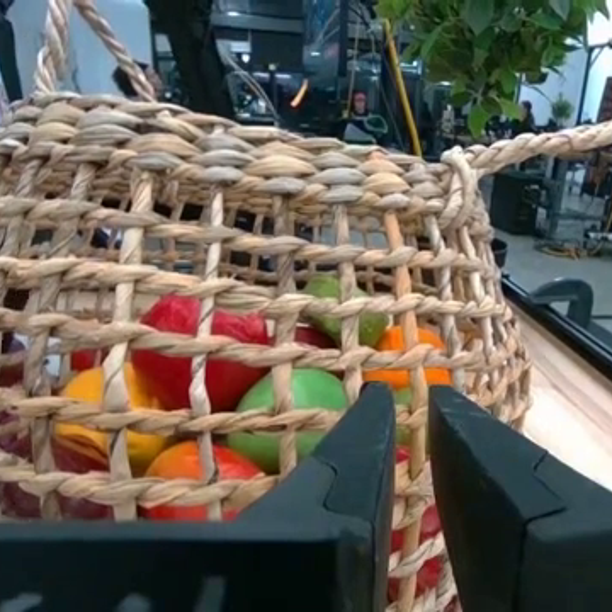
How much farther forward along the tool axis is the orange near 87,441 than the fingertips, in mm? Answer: 55 mm
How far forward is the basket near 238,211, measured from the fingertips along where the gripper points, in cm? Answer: 10.5 cm
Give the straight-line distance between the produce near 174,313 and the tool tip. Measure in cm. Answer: 10.5 cm
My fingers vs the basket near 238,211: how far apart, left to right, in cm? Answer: Left: 5.7 cm
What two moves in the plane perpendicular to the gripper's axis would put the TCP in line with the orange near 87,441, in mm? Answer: Left: 100 mm, down: 46 mm
